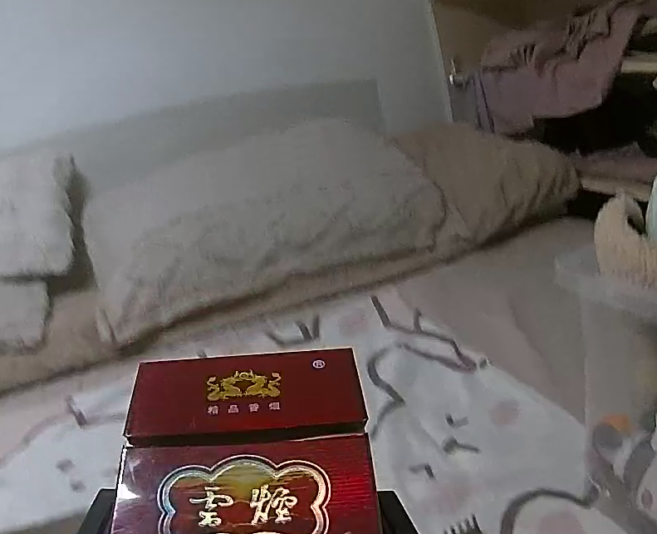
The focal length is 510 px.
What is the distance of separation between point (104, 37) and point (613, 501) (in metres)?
1.264

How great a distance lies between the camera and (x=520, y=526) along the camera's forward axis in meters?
0.343

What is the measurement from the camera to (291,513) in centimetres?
8.9

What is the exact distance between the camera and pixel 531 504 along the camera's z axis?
0.363 meters

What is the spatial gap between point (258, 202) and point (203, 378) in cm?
81.8

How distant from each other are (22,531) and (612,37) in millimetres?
1196

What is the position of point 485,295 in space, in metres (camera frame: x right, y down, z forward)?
(0.240, 0.036, 0.758)

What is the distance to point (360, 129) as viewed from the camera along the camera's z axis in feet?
3.691

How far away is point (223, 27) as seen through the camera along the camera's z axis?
1.155 m

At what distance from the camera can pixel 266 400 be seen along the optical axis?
11.0cm

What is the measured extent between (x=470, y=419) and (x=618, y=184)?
31.18 inches

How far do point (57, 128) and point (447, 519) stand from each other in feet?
3.705

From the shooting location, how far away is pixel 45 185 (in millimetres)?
927

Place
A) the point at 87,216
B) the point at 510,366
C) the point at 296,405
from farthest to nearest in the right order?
the point at 87,216 → the point at 510,366 → the point at 296,405

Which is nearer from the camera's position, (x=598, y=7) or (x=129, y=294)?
(x=129, y=294)

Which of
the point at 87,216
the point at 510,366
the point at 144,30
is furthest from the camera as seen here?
the point at 144,30

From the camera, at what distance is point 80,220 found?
102.1cm

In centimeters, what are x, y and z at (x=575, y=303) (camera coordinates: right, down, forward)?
(36.6, 3.7, 69.7)

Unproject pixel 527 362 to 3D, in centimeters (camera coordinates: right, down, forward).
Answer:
(23.6, 10.1, 56.5)

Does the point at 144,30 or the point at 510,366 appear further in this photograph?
the point at 144,30

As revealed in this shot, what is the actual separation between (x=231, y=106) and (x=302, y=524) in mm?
1226

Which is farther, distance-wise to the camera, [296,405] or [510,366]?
[510,366]

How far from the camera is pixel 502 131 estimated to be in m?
1.239
